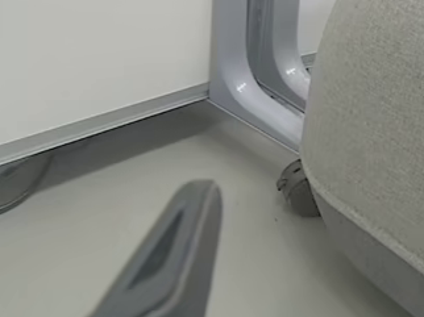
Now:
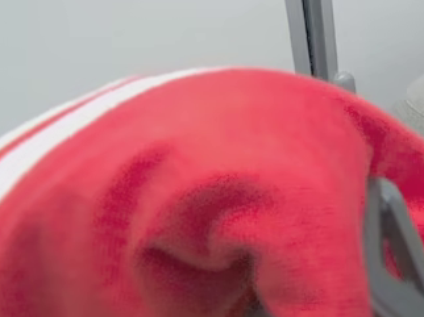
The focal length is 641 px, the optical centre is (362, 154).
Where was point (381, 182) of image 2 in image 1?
moved
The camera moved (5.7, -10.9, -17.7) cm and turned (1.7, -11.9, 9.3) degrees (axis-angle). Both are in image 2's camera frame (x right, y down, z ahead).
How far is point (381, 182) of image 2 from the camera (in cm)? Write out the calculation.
Match in image 1: it moved, so can't triangulate
Estimated depth ≈ 9.7 cm
